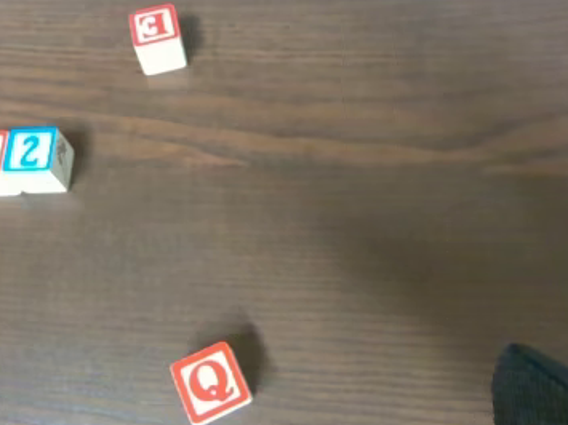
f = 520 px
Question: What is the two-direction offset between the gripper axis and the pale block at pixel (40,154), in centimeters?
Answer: 11.3 left, 3.1 down

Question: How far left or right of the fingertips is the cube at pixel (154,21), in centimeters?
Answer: 5.3 left

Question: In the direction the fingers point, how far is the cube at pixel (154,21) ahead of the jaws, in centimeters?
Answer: 27.8

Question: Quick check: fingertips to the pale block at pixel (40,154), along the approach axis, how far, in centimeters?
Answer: 21.2

